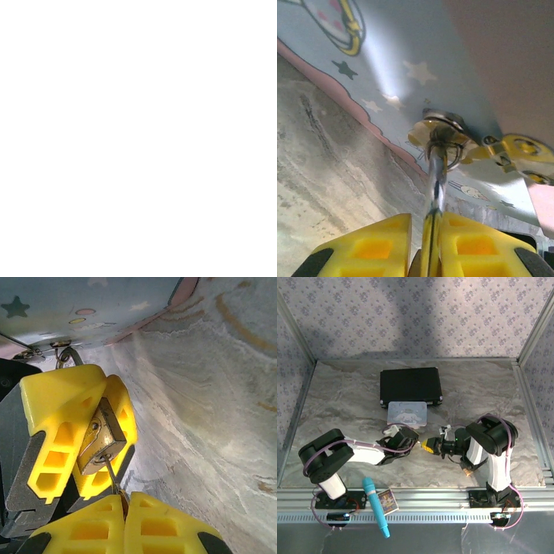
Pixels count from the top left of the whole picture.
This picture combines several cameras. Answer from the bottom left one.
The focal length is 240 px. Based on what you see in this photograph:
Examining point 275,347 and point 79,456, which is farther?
point 79,456

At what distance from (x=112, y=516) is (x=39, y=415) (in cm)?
4.4

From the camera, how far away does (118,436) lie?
0.310 ft

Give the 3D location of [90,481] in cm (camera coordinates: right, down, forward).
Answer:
(-2.3, 3.2, 11.2)

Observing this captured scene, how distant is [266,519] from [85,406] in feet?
0.232

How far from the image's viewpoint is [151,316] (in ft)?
0.313

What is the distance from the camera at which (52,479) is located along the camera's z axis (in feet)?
0.327

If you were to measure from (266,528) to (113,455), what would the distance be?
5.9cm

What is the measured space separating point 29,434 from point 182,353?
63 millimetres

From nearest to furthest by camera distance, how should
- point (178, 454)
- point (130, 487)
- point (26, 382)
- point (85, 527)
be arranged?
point (85, 527), point (26, 382), point (178, 454), point (130, 487)

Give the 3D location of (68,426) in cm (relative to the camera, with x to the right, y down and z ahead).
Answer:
(-2.8, 0.5, 9.3)

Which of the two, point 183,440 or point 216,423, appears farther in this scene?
point 183,440

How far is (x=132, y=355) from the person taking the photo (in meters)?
0.157

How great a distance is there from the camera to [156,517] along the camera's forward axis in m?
0.072

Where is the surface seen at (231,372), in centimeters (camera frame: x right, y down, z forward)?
(2.5, -1.2, 6.5)

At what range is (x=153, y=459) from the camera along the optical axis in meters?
0.162

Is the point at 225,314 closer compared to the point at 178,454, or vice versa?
the point at 225,314

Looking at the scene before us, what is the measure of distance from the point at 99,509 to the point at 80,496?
41 mm

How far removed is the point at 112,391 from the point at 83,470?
3.8cm

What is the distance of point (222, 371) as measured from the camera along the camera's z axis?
0.226 ft

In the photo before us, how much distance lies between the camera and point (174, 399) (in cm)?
10.6

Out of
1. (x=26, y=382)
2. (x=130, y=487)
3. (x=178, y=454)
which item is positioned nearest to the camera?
(x=26, y=382)

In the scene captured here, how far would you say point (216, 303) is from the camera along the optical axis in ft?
0.212
